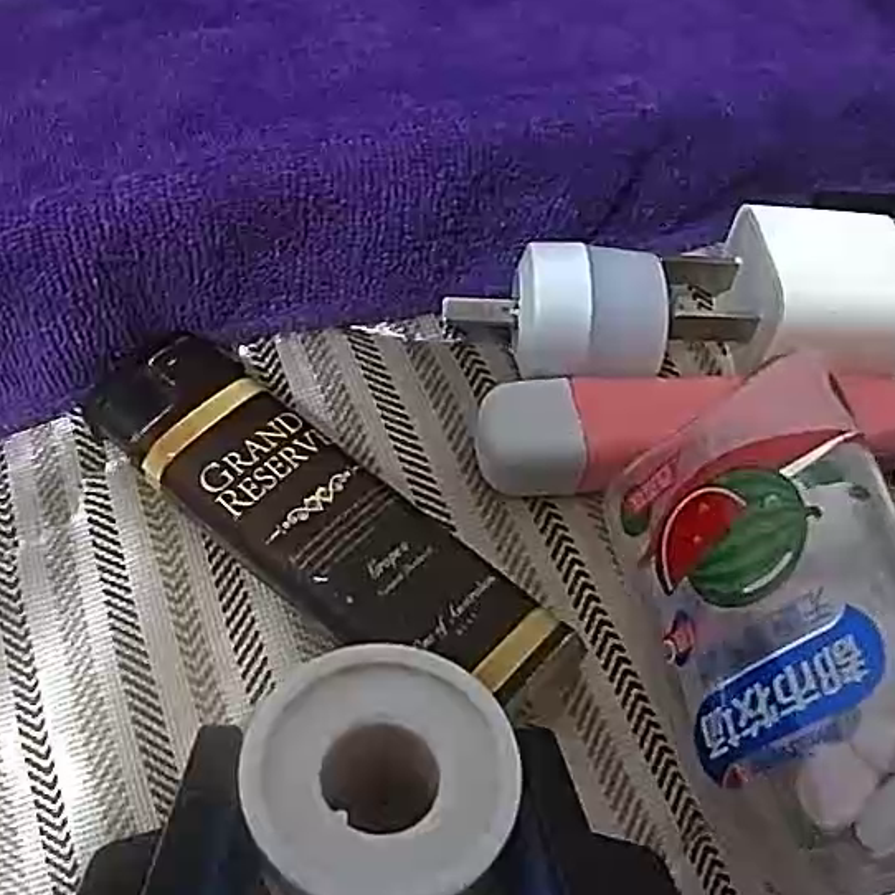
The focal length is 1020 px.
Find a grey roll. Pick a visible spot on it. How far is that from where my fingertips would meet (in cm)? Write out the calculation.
Where the fingertips would meet: pixel (368, 762), depth ≈ 13.1 cm
Grey roll: pixel (387, 803), depth ≈ 10.7 cm
Ahead = object depth - fingertip depth = 10.7 - 13.1 = -2.4 cm
Right of the fingertips ≈ 0.2 cm
Down from the fingertips ≈ -0.1 cm
Distance = √(ahead² + right² + down²) = √((-2.4)² + 0.2² + (-0.1)²) = 2.4 cm
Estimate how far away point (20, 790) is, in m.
0.12
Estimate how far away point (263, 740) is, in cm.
9.8
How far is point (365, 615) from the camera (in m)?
0.13
